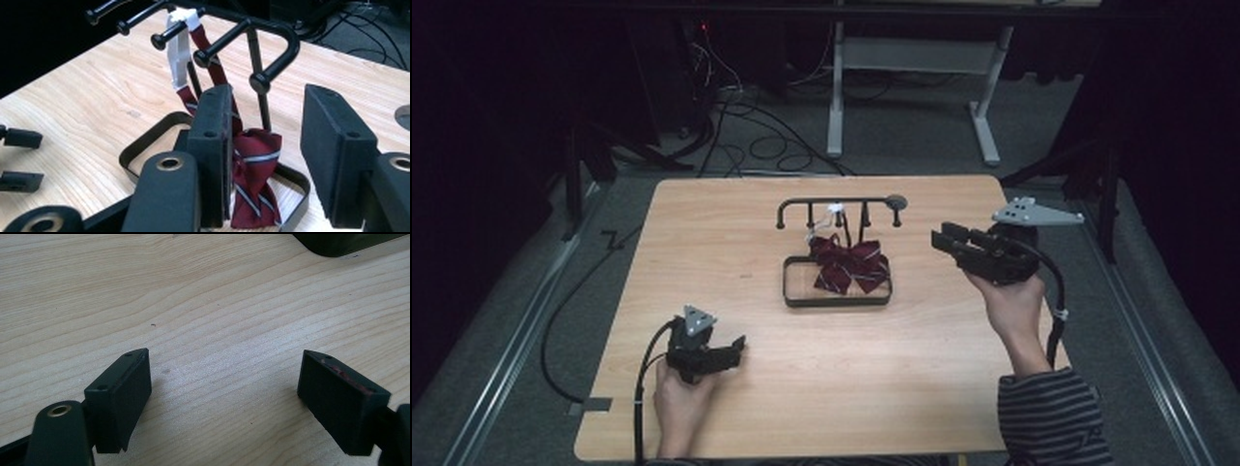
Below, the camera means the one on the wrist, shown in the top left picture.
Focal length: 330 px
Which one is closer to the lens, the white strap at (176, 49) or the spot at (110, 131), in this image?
It looks like the white strap at (176, 49) is nearer.
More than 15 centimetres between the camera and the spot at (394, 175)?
No
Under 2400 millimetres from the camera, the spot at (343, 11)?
Yes
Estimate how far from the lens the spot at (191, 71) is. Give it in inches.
The spot at (191, 71) sits about 13.1 inches away.
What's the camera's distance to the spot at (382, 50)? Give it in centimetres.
Estimated at 146.3 centimetres.
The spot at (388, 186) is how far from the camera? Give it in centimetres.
About 6.1 centimetres from the camera.
